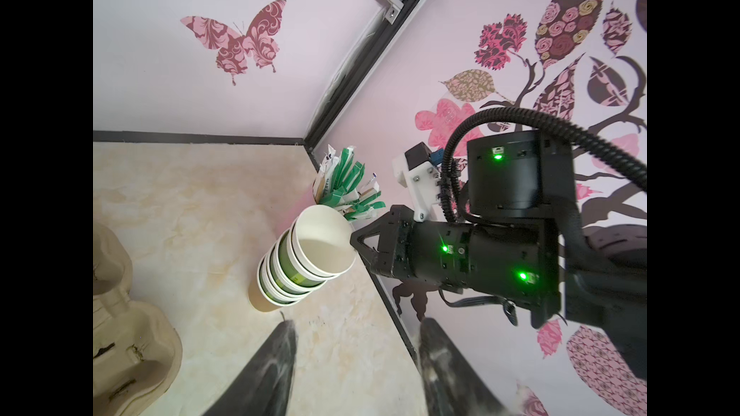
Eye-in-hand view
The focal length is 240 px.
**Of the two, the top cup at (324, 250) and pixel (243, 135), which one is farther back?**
pixel (243, 135)

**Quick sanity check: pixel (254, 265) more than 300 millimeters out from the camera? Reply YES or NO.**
YES

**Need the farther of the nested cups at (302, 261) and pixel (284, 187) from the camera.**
pixel (284, 187)

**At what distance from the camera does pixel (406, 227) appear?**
248 millimeters

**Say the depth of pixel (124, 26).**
316 millimeters

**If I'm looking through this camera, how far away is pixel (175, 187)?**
414 millimeters

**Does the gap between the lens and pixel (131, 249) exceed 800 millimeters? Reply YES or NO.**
NO

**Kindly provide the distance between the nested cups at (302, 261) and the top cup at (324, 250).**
43 millimeters

